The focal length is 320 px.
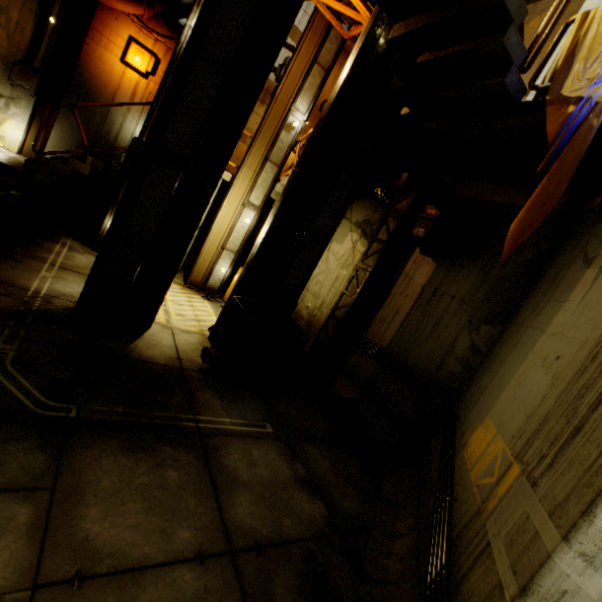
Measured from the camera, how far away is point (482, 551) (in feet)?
8.28

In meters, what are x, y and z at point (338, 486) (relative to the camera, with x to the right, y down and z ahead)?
(0.54, 2.69, 4.66)

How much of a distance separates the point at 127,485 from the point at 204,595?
1.19 metres

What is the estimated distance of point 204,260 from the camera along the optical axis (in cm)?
970

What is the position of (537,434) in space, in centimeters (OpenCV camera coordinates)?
(201, 113, 273)

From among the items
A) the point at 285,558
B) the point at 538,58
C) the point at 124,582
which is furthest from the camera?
the point at 538,58

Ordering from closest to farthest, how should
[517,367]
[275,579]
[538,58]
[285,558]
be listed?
[275,579] < [285,558] < [517,367] < [538,58]

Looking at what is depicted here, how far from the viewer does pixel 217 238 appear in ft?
31.6

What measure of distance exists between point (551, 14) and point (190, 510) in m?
7.65

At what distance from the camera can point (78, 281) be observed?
632 cm

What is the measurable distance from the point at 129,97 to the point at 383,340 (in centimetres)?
1018

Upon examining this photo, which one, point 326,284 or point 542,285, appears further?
point 326,284

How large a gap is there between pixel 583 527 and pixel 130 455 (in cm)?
377

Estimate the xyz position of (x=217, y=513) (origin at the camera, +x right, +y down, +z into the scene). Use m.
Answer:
(-0.86, 2.19, 3.29)

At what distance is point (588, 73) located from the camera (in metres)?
3.96

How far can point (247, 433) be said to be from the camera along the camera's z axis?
469 centimetres

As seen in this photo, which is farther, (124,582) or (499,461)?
(499,461)

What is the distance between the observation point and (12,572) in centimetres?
214

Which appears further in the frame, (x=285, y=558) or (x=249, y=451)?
(x=249, y=451)

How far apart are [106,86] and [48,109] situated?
237 cm

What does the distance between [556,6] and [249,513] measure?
761 centimetres

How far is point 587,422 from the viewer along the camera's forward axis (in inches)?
88.0

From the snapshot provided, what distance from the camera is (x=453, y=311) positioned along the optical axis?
637cm
